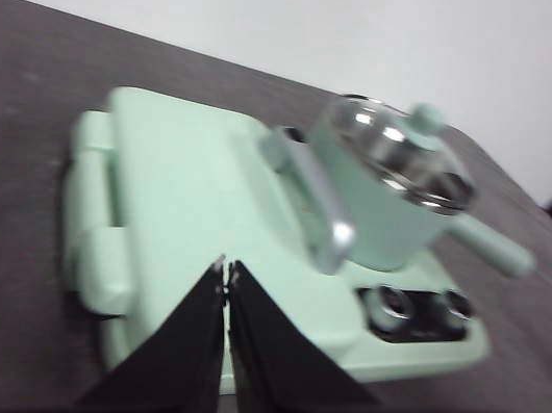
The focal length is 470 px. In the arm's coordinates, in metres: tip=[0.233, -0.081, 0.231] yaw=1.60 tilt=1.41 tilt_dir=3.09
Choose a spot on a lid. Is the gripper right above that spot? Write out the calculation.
Lid: pixel (398, 143)
Going straight down, the gripper lands: below the picture
Error right in the picture: about 0.185 m
Error up in the picture: about 0.281 m
Picture right, in the arm's axes = (cos(yaw), sin(yaw)) = (cos(1.60), sin(1.60)) = (-0.029, 1.000)
Picture up, in the arm's axes = (-sin(yaw), cos(yaw)) = (-1.000, -0.029)
Move = error right * picture right + error up * picture up = 0.185 * (-0.029, 1.000) + 0.281 * (-1.000, -0.029) = (-0.286, 0.177) m
New position = tip + move = (0.233, -0.081) + (-0.286, 0.177) = (-0.053, 0.096) m
Length of the move = sqrt((-0.286)^2 + 0.177^2) = 0.336 m
Lined up (within 0.02 m)? 0.336 >= 0.02, so no
